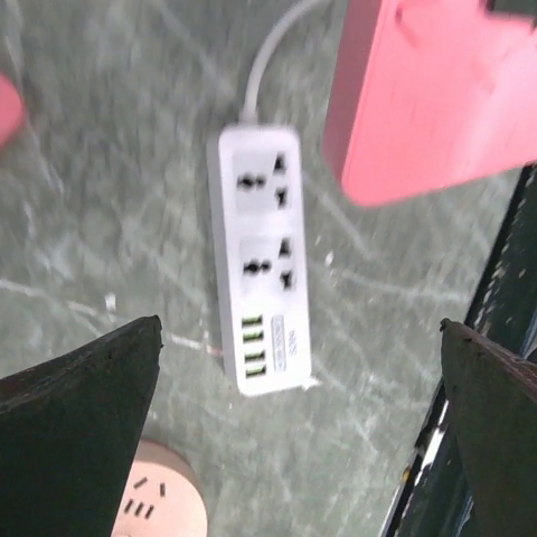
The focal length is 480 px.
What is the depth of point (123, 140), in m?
0.27
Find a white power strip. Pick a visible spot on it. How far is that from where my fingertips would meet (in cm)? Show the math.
Where the fingertips would meet: pixel (298, 328), depth: about 14.9 cm
White power strip: pixel (255, 179), depth: about 27.9 cm
Forward = object depth - fingertip depth = 27.9 - 14.9 = 13.0 cm
Right of the fingertips: about -3.0 cm
Down from the fingertips: about -7.0 cm
Straight-line distance = sqrt(forward^2 + right^2 + down^2) = sqrt(13.0^2 + (-3.0)^2 + (-7.0)^2) = 15.1 cm
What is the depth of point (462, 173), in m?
0.18
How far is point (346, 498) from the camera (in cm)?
36.9
